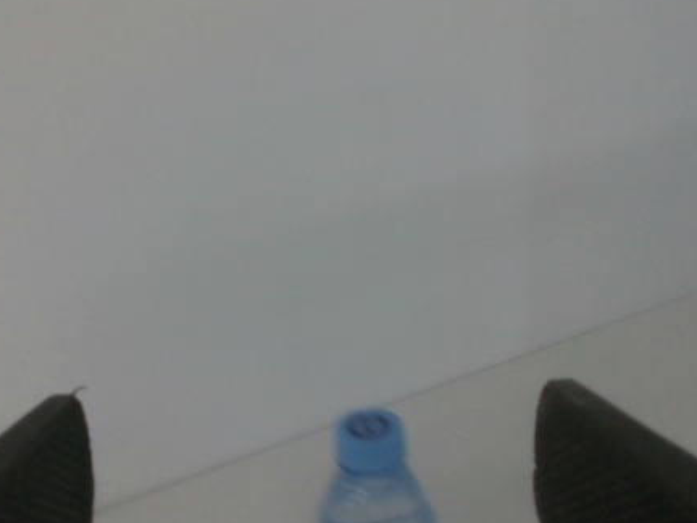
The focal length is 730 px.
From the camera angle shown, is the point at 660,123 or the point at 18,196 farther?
the point at 660,123

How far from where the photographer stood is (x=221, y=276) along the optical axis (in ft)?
1.722

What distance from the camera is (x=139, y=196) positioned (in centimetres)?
47.6

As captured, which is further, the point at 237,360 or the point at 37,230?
the point at 237,360

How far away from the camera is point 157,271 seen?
500 mm

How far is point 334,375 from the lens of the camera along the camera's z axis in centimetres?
60.2

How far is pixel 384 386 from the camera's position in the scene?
63.1cm

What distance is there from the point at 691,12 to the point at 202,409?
0.527m

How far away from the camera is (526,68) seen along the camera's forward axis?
590mm

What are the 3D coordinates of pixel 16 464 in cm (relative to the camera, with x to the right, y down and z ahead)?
(-4.2, 2.6, 9.0)

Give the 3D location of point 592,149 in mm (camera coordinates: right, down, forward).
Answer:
(210, -97, 653)

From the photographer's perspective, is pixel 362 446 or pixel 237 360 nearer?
pixel 362 446

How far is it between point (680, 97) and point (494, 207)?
0.209m

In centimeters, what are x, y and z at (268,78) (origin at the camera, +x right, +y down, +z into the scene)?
(-5.4, -12.4, 49.0)

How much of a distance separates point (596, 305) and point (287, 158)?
360mm

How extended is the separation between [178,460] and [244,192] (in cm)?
21.6

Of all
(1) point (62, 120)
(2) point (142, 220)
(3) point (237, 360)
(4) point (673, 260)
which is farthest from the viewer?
(4) point (673, 260)

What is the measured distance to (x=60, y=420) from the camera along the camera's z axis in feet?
0.338

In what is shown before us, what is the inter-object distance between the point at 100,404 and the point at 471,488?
281 millimetres

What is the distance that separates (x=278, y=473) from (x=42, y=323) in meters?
0.225

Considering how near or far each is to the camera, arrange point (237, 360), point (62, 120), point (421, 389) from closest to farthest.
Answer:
1. point (62, 120)
2. point (237, 360)
3. point (421, 389)

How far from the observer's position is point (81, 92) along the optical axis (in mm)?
437

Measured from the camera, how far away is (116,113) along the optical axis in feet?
1.479
